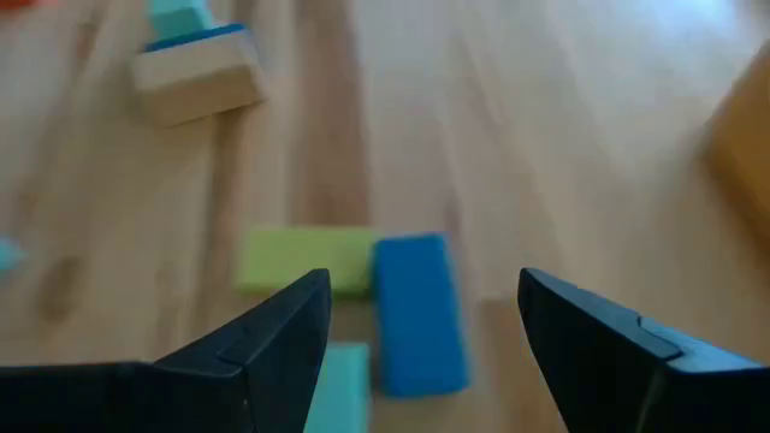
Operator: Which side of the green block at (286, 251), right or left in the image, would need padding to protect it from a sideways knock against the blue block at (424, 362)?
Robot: right
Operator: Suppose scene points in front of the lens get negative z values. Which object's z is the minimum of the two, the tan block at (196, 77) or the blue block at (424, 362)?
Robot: the tan block
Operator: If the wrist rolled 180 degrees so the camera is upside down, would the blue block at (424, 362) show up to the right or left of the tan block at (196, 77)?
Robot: left
